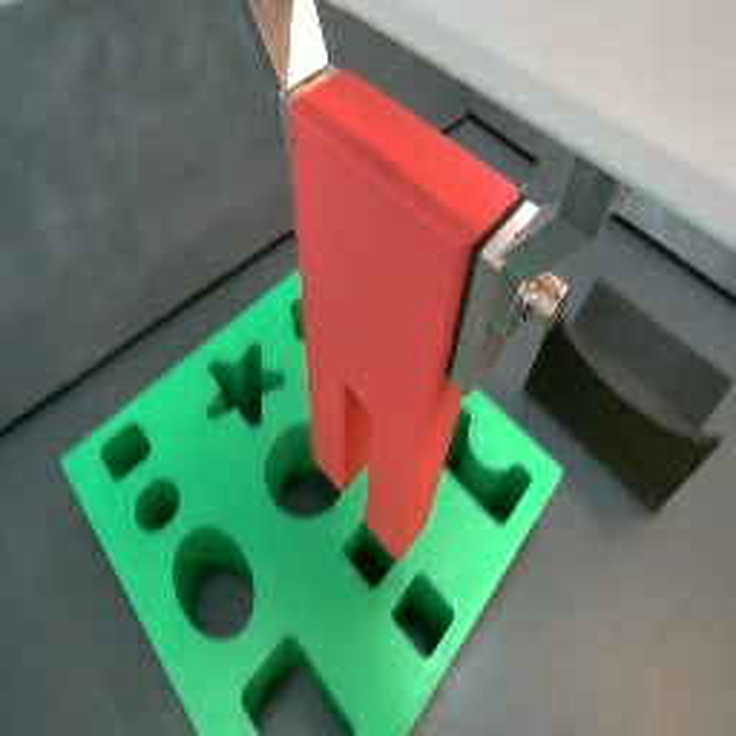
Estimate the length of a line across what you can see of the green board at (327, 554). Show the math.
Physical span ≈ 24.1 cm
Edges: (113, 419), (460, 639)
Apparent span = √((460 − 113)² + (639 − 419)²) = 411 px
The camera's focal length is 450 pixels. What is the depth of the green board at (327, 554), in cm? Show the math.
Distance = focal length × physical span / apparent span = 450 × 24.1 / 411 = 26.4 cm
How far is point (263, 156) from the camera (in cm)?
44.4
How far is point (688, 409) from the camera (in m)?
0.37
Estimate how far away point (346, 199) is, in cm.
12.7
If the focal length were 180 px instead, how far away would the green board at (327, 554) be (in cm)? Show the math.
Distance = focal length × physical span / apparent span = 180 × 24.1 / 411 = 10.6 cm
